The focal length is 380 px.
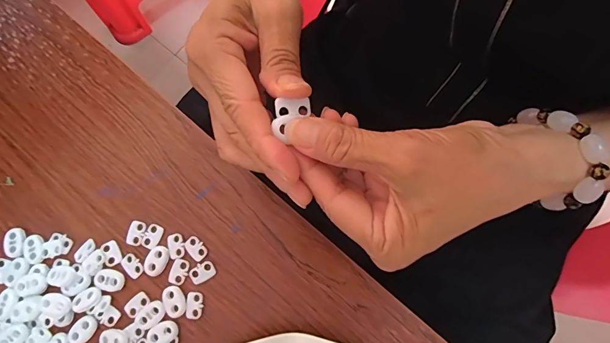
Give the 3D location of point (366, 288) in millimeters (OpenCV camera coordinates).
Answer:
(45, 86, 274)

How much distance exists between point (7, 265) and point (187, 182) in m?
0.152

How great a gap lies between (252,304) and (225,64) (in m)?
0.176

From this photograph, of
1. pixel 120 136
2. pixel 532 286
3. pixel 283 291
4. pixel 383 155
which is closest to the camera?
pixel 383 155

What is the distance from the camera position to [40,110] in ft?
1.060

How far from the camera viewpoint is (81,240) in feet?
0.967

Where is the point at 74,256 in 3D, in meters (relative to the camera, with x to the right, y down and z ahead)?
(-0.179, 0.066, 0.291)

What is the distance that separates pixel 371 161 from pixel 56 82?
0.303m

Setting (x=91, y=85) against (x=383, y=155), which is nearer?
(x=383, y=155)

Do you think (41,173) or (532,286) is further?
(532,286)

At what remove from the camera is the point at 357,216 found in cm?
18.9

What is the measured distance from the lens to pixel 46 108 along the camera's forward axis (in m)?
0.323

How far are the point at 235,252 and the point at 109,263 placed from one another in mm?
97

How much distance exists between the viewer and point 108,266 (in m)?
0.286

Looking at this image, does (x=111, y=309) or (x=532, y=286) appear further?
(x=532, y=286)

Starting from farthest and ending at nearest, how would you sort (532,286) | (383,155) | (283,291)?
(532,286), (283,291), (383,155)

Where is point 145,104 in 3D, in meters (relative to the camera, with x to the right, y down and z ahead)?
(-0.136, -0.058, 0.320)

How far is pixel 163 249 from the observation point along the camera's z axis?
0.941 feet

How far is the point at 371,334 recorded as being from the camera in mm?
268

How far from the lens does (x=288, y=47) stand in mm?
202

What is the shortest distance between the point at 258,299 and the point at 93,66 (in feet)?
0.812

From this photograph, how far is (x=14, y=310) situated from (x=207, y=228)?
0.150m

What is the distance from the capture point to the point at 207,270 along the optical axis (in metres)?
0.283
